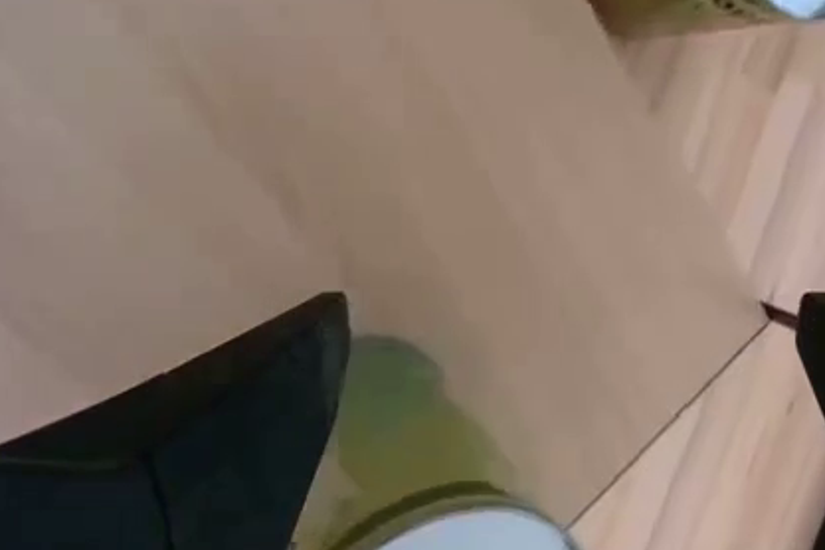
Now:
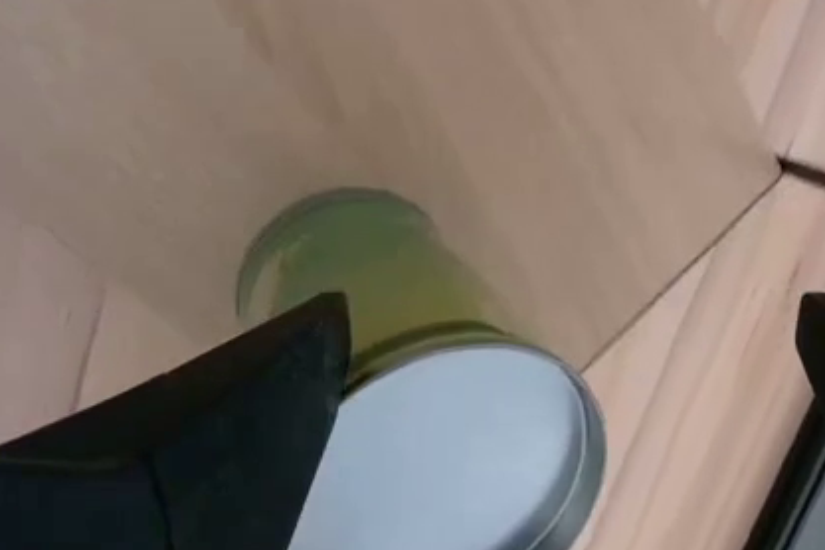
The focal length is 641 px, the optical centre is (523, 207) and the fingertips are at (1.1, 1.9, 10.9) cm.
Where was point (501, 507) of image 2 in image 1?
out of view
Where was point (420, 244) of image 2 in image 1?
[428, 398]
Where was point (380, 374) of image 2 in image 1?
[382, 542]
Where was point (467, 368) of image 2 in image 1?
[466, 532]
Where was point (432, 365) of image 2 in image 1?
[431, 531]
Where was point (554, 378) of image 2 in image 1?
[548, 538]
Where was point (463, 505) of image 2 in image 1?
out of view
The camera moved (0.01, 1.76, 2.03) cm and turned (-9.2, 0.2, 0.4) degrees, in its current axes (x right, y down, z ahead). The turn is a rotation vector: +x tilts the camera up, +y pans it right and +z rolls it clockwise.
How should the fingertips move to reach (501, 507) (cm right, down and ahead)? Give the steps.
Same point in image 1: out of view, so can't triangulate
Depth ≈ 12.3 cm
Right of the camera = (x − centre x) × depth / focal length = (501 − 523) × 12.3 / 641 = -0.4 cm
Down from the camera = (y − centre y) × depth / focal length = (507 − 207) × 12.3 / 641 = 5.8 cm
From the fingertips = (right, down, depth) − fingertips = (-0.4, 5.8, 12.3) − (1.1, 1.9, 10.9) = (-1.5, 3.9, 1.4) cm
Is that point where the fingertips would close? no
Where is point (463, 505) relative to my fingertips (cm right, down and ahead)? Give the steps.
Same point in image 1: out of view, so can't triangulate
Depth ≈ 11.9 cm
Right of the camera = (x − centre x) × depth / focal length = (463 − 523) × 11.9 / 641 = -1.1 cm
Down from the camera = (y − centre y) × depth / focal length = (505 − 207) × 11.9 / 641 = 5.5 cm
From the fingertips = (right, down, depth) − fingertips = (-1.1, 5.5, 11.9) − (1.1, 1.9, 10.9) = (-2.2, 3.6, 1.0) cm
Is that point where the fingertips would close? no
